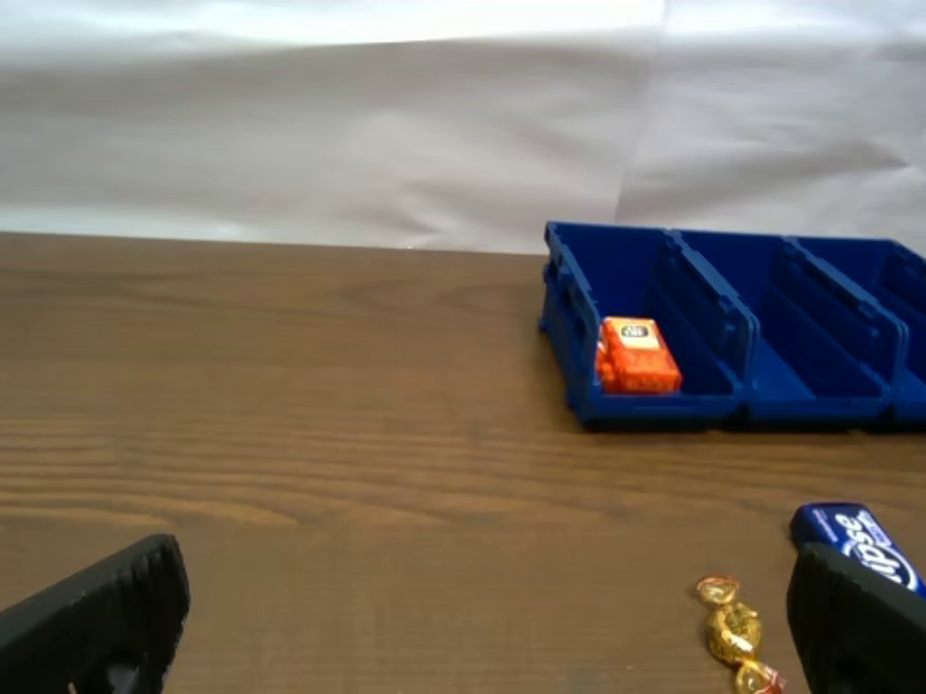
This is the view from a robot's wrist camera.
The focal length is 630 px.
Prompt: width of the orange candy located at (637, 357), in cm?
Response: That'd be about 4.7cm.

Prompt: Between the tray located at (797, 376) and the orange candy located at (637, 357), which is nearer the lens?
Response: The orange candy is the nearer one.

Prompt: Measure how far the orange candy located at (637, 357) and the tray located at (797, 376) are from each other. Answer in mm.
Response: Estimated: 157mm.

